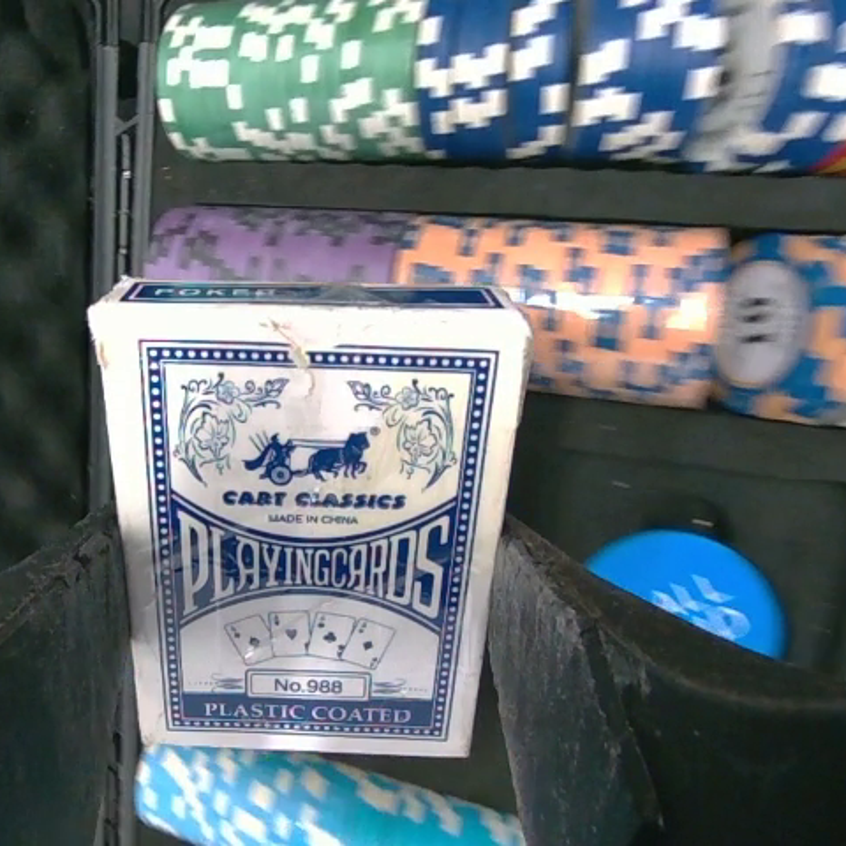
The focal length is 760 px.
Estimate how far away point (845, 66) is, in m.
0.142
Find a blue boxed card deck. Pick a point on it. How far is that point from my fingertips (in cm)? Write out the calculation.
Where the fingertips would meet: at (310, 521), depth ≈ 14.9 cm
Blue boxed card deck: at (312, 531), depth ≈ 12.8 cm
Ahead = object depth − fingertip depth = 12.8 − 14.9 = -2.1 cm
Right of the fingertips ≈ 0.1 cm
Down from the fingertips ≈ -0.1 cm
Distance = √(ahead² + right² + down²) = √((-2.1)² + 0.1² + (-0.1)²) = 2.1 cm
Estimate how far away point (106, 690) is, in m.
0.115
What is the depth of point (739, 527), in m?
0.185
